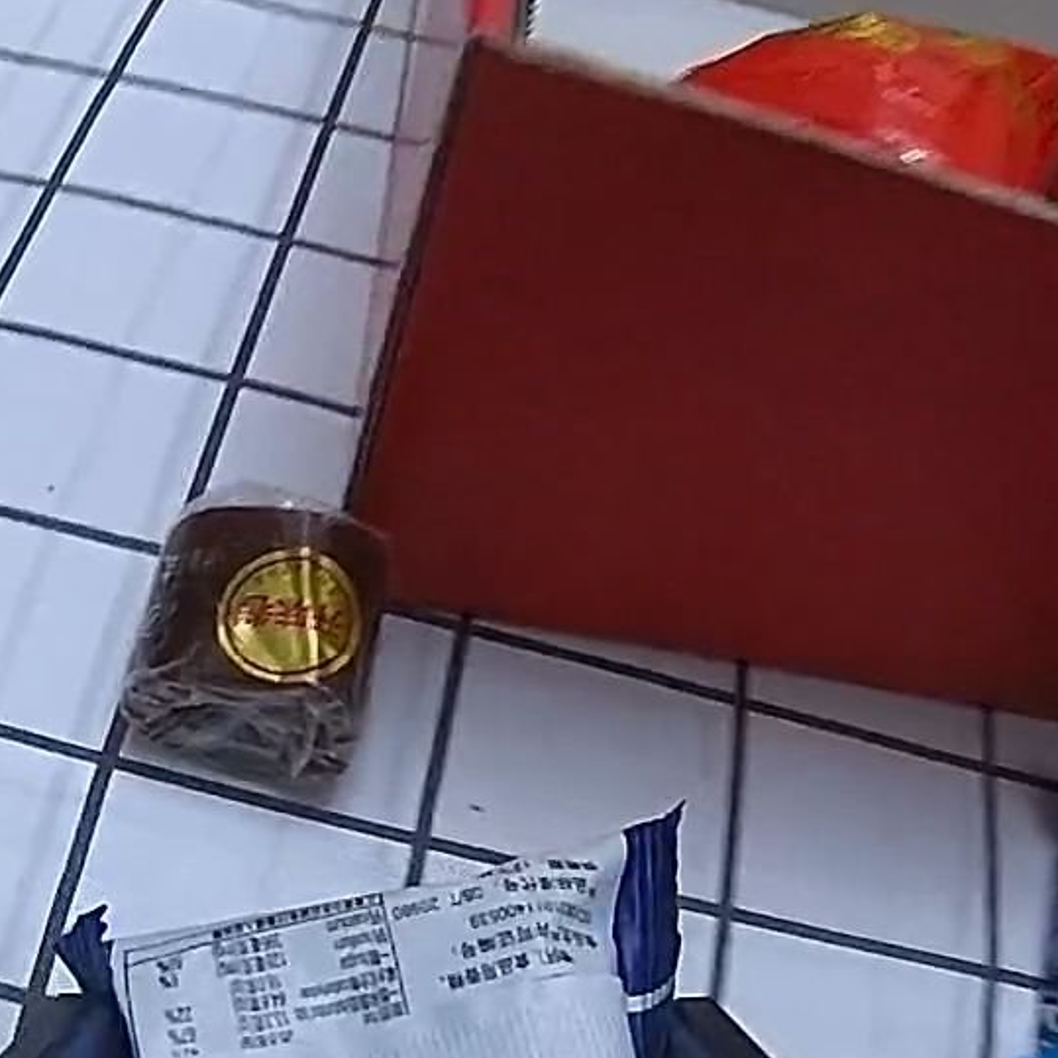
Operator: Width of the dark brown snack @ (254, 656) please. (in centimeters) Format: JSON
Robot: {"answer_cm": 3.2}
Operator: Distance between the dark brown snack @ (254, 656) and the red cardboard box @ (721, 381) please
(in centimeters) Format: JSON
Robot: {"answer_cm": 7.1}
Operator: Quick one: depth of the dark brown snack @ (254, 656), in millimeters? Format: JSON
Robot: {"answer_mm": 196}
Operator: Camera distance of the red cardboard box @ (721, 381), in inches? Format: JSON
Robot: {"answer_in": 7.0}
